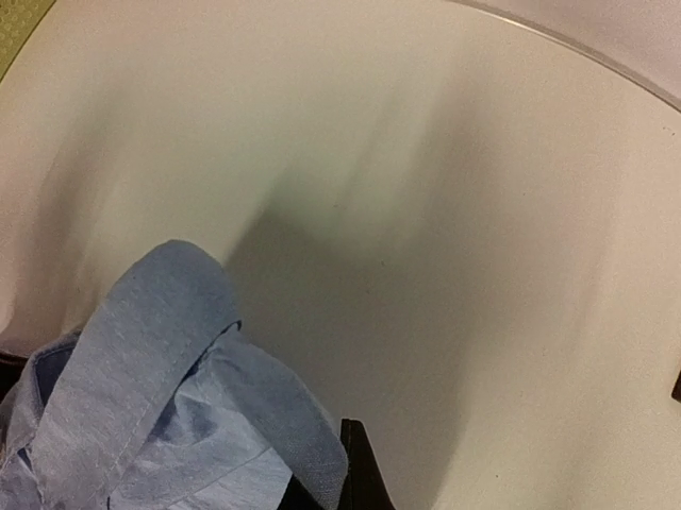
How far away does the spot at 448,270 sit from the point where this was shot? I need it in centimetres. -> 17.7 centimetres
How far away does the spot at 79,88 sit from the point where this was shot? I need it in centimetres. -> 25.2 centimetres
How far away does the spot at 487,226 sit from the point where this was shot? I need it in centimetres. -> 17.7 centimetres
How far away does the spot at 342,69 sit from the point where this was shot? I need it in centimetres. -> 20.8 centimetres
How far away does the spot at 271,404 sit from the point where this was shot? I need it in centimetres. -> 9.4 centimetres
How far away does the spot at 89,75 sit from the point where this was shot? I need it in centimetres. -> 25.3 centimetres
